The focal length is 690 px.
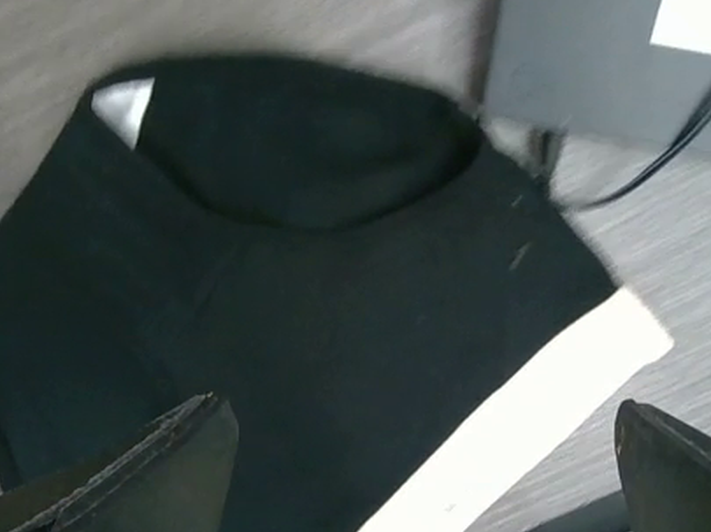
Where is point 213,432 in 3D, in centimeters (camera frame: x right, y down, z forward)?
(-2.8, 3.3, 13.7)

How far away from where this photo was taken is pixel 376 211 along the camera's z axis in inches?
10.97

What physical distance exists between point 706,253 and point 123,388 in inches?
10.03

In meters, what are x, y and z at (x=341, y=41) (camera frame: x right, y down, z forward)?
(-0.004, -0.085, 0.272)

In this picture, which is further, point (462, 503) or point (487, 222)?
point (462, 503)

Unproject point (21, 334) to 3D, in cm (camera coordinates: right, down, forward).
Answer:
(-13.6, 2.9, 29.8)

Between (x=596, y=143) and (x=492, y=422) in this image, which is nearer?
(x=596, y=143)

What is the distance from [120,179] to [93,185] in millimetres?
11

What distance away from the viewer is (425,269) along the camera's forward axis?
282 mm

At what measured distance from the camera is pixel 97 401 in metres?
0.30

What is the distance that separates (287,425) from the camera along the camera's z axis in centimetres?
30.0

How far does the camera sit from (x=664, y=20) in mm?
228

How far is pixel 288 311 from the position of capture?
29.0cm

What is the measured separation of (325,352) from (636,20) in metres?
0.17

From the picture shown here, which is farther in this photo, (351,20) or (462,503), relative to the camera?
(462,503)

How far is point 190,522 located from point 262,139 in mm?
179

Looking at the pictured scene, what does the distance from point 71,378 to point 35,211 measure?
0.07 m

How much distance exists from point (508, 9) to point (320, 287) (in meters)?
0.13

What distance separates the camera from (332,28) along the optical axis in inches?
10.67

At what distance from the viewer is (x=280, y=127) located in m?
0.28

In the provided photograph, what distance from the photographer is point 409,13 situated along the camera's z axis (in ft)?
0.88
